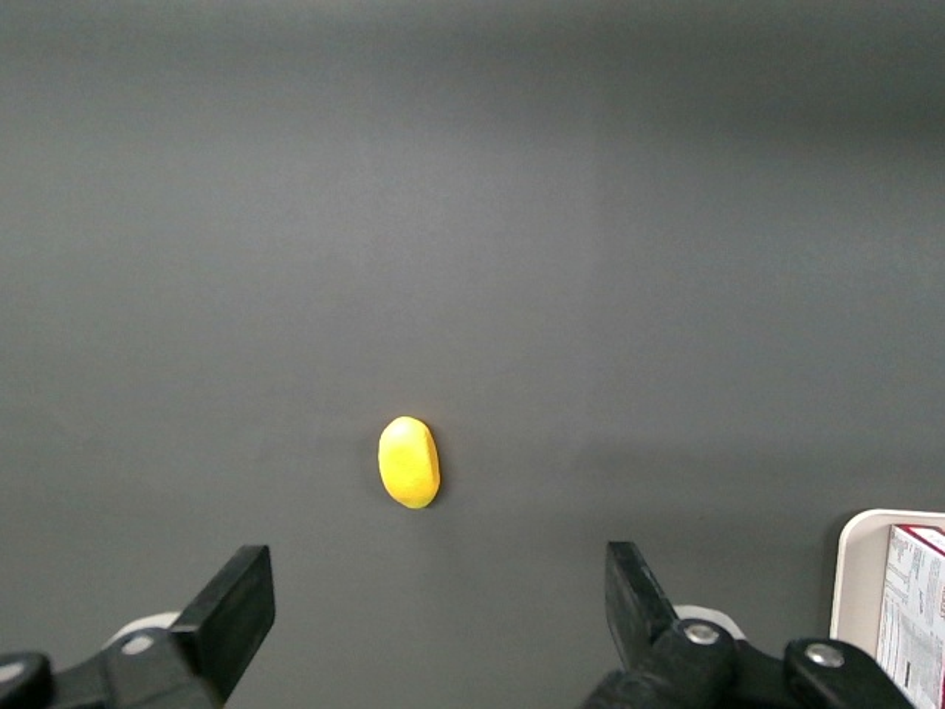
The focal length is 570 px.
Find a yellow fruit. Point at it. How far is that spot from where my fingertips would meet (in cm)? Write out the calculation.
Where the fingertips would meet: at (434, 545), depth ≈ 16.3 cm
Yellow fruit: at (409, 460), depth ≈ 51.4 cm
Forward = object depth - fingertip depth = 51.4 - 16.3 = 35.1 cm
Right of the fingertips ≈ -4.8 cm
Down from the fingertips ≈ 3.5 cm
Straight-line distance = √(forward² + right² + down²) = √(35.1² + (-4.8)² + 3.5²) = 35.6 cm
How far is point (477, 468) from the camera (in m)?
0.544
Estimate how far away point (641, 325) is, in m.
0.518
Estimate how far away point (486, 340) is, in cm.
53.0
